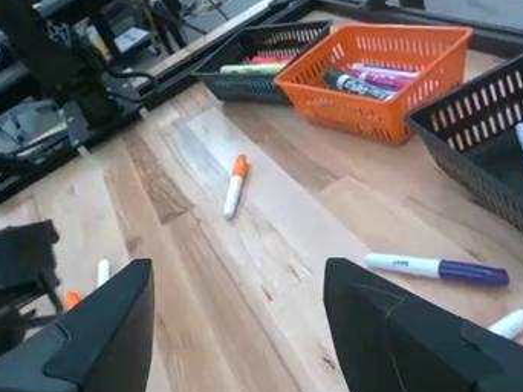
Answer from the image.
Is the robot's tool lined up with the orange-capped marker near (239, 176), allowing 2 inches of error? -> No
What's the fingertip-to-target distance if the target is the orange basket near (406, 55), in inches? -> Approximately 17.6 inches
Robot, how far are your fingertips from the purple-capped marker near (473, 273), in inches? -> Approximately 9.8 inches
What's the along-axis gap between the gripper tips and the orange-capped marker near (239, 176), in inches? -> Approximately 14.6 inches
